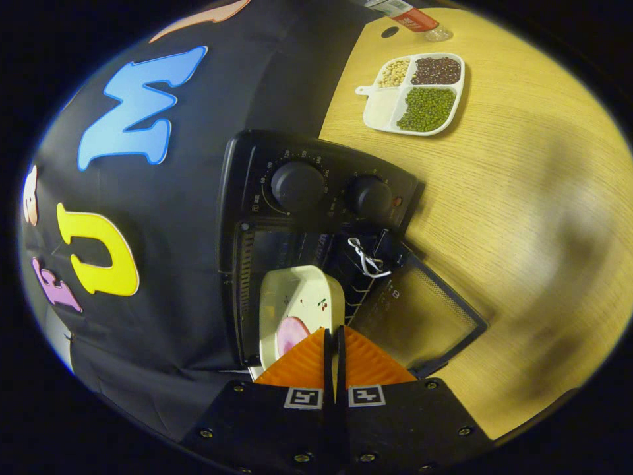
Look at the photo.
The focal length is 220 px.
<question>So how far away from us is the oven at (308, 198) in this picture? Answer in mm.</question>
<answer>about 139 mm</answer>
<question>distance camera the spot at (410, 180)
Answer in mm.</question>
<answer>about 178 mm</answer>
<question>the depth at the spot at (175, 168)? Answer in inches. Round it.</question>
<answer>about 14 in</answer>
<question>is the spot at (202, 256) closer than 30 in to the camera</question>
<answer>yes</answer>
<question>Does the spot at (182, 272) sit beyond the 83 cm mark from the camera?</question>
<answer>no</answer>
